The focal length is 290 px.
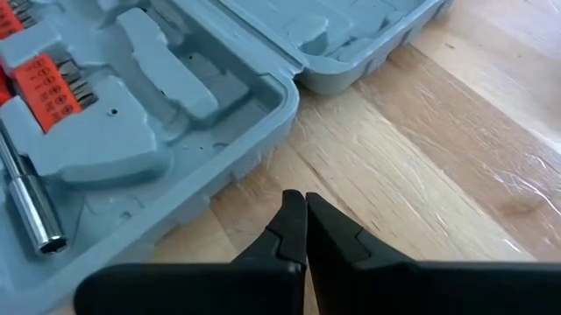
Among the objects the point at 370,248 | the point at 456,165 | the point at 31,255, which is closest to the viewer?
the point at 370,248

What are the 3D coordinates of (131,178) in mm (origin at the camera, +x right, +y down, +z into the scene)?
(-61, 9, 115)

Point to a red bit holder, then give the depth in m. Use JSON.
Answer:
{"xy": [48, 80], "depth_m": 0.132}

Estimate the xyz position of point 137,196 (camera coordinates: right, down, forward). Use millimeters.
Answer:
(-59, 16, 116)

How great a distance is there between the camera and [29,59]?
0.457 ft

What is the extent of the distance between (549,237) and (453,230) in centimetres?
3.4

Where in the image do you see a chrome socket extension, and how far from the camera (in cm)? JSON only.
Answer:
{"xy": [31, 210], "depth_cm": 10.0}

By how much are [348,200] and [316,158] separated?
2.3 cm

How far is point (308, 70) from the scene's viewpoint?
119 millimetres

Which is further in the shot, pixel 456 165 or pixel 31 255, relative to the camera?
pixel 456 165

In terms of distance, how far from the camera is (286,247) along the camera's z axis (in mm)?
64

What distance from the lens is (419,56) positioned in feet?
0.487

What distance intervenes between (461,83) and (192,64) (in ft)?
0.442

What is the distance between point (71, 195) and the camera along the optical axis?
0.377 feet

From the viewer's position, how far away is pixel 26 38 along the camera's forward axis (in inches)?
5.70

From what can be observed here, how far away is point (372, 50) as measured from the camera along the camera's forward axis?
4.93 inches

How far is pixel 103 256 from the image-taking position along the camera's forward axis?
0.085 metres

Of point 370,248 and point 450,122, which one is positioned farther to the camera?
point 450,122

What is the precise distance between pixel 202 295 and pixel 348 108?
0.388ft
